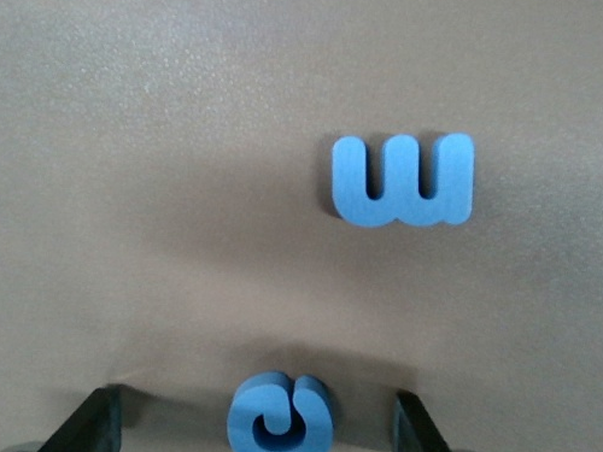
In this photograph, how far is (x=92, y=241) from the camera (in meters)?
0.136

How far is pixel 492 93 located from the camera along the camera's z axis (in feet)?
0.423

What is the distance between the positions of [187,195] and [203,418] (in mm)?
71

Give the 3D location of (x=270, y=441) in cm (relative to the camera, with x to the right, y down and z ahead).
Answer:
(-0.9, 6.6, 14.1)

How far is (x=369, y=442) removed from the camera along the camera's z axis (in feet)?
0.479

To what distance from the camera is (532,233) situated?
0.135 meters

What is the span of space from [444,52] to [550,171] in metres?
0.044

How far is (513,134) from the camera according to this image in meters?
0.130

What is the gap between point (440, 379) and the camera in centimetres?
14.2

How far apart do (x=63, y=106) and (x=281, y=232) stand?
0.071 metres

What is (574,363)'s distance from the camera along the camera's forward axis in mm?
141

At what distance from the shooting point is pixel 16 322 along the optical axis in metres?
0.141

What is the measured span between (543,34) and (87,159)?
0.426 feet

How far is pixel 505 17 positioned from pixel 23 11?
0.130 m

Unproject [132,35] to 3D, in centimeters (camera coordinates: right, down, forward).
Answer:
(-4.6, -5.2, 12.7)

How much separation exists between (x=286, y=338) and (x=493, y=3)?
10.9cm

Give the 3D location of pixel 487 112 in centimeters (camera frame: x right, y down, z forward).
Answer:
(5.1, -3.1, 13.0)

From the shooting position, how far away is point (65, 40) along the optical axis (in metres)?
0.127
